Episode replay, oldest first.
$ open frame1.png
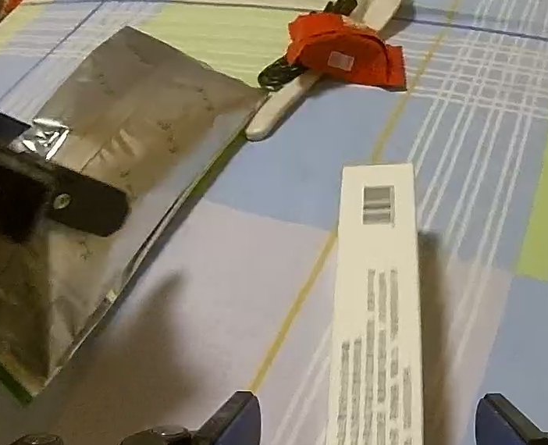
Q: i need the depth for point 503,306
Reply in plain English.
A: I'd say 20 centimetres.
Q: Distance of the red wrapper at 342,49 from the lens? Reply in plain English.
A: The red wrapper at 342,49 sits about 30 centimetres away.
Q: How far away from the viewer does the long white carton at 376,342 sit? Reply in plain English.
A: 16 centimetres, roughly.
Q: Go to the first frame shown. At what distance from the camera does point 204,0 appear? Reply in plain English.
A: Looks like 41 centimetres.
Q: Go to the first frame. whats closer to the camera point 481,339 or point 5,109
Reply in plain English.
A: Point 481,339 is closer.
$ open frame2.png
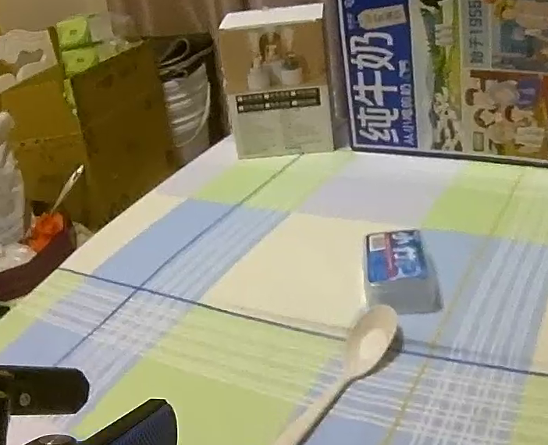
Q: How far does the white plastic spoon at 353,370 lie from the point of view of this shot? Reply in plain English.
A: It's roughly 41 centimetres from the lens.
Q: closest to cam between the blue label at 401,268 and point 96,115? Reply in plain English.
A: The blue label at 401,268 is closer to the camera.
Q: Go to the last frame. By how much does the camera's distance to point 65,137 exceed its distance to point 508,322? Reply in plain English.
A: Roughly 86 centimetres.
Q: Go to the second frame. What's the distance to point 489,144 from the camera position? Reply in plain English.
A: Point 489,144 sits about 66 centimetres away.
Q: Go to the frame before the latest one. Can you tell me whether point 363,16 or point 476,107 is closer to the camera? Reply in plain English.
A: Point 476,107 is closer to the camera.
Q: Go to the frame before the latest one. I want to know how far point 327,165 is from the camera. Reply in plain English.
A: Approximately 27 centimetres.
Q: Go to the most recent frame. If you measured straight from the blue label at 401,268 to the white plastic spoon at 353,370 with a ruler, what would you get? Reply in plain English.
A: 10 centimetres
